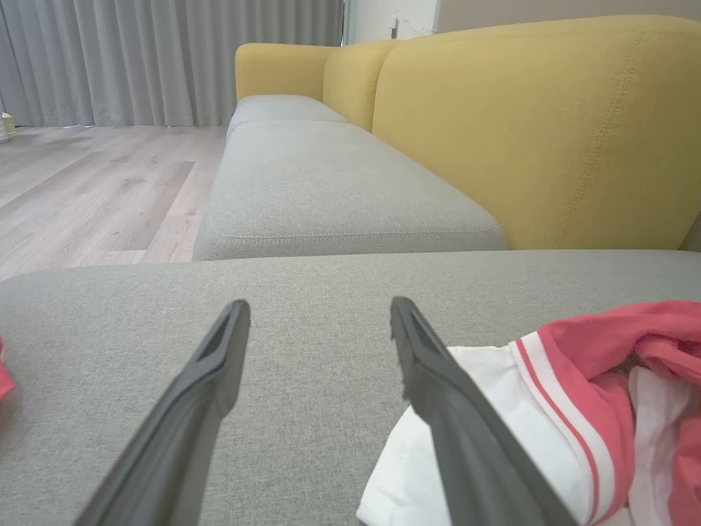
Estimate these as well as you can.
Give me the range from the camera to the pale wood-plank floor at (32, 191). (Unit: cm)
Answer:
About 158cm.
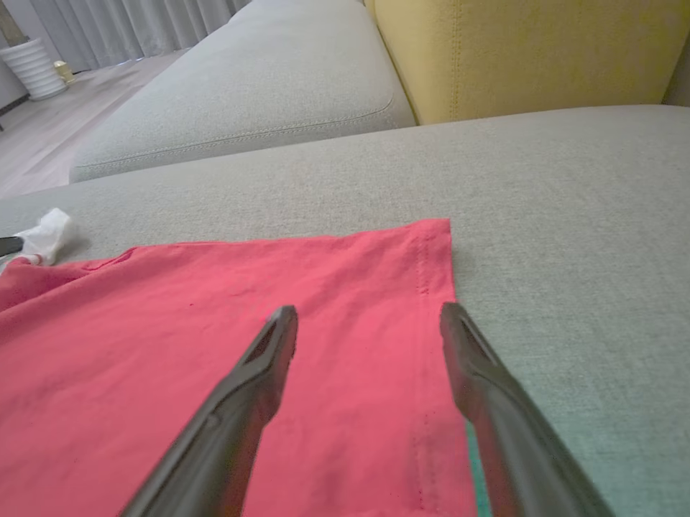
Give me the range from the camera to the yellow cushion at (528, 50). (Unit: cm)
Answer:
About 40cm.
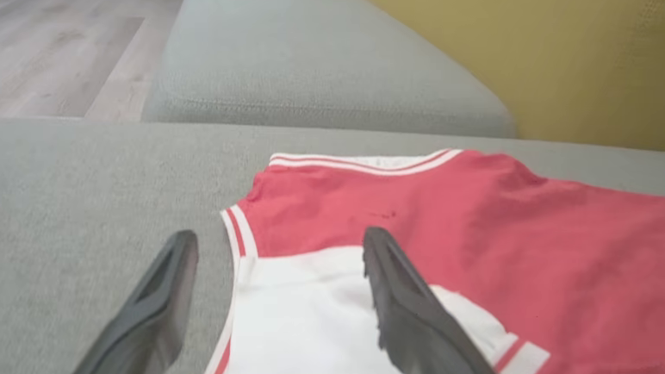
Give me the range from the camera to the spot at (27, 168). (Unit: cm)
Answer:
About 29cm.
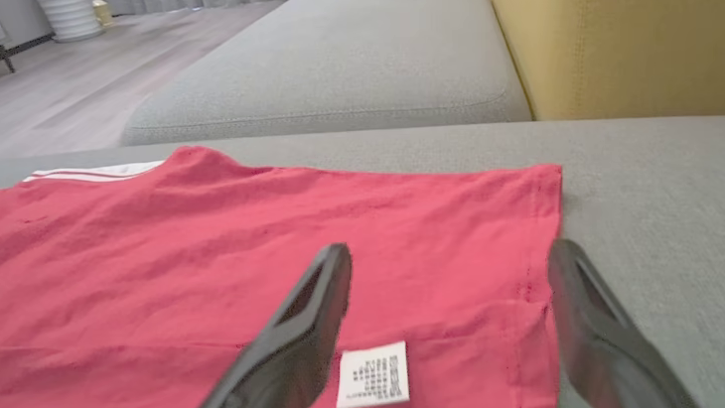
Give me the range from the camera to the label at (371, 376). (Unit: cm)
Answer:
About 18cm.
